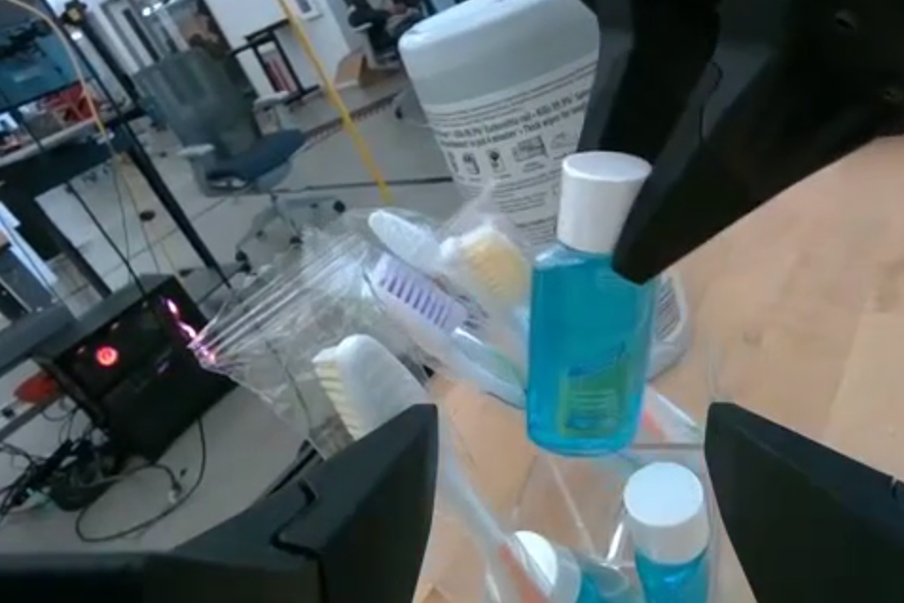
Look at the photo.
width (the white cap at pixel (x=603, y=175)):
1.7cm
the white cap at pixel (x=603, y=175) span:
2.6cm
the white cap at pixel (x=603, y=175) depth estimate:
14.4cm
